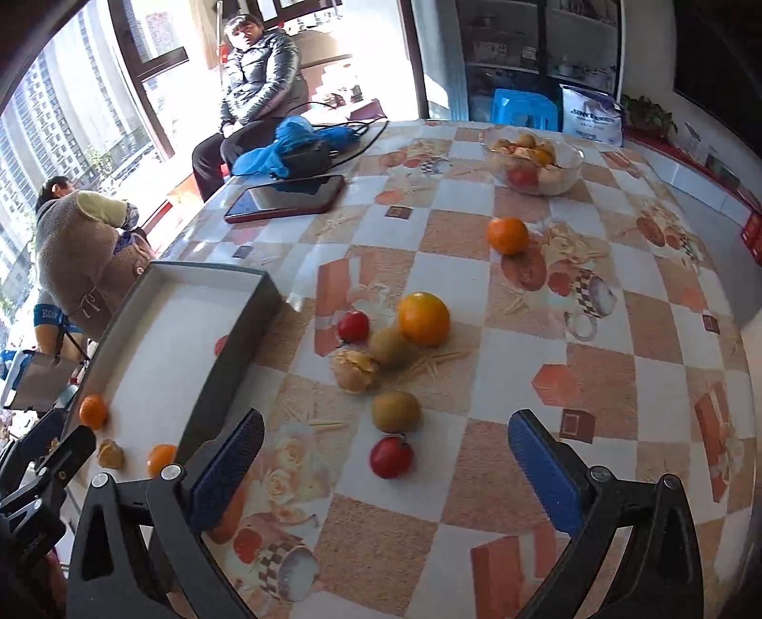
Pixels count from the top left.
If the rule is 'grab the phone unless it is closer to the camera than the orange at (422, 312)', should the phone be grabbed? Yes.
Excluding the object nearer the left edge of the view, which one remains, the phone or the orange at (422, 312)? The orange.
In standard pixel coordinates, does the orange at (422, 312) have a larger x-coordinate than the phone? Yes.
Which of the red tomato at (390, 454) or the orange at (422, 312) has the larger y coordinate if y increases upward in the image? The orange.
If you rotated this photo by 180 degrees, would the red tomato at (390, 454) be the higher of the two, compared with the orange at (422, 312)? Yes.
